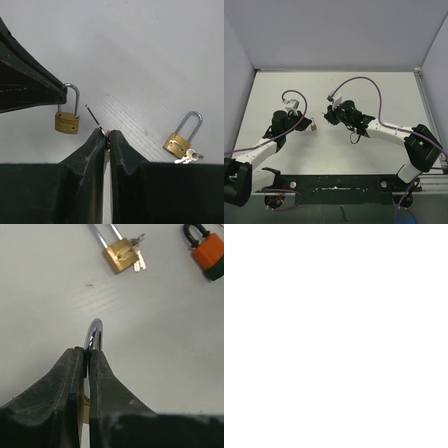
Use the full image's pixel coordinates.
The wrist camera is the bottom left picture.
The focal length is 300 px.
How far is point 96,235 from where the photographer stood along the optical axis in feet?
0.947

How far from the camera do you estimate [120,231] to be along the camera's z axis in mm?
305

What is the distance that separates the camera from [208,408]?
323 mm

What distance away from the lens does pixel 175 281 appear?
0.332 m

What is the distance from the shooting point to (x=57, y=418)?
0.222 feet

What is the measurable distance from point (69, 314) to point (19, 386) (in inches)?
2.87

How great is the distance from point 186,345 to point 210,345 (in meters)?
0.036

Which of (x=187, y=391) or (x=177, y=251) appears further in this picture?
(x=177, y=251)

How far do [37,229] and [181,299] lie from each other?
0.167 m

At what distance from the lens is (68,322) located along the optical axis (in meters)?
0.258

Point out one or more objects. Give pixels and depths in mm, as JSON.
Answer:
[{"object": "long-shackled brass padlock", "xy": [120, 255], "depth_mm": 284}, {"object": "orange padlock", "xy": [208, 256], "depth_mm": 342}]

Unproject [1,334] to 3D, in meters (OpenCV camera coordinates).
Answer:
(-0.085, -0.001, 0.228)

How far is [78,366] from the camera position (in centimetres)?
11.6

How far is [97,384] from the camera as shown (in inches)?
3.86

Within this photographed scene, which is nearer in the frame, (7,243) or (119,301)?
(7,243)

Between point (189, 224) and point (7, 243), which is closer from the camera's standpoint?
point (7, 243)

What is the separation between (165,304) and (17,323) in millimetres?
156

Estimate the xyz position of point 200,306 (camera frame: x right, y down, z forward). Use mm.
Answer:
(99, -33, 344)
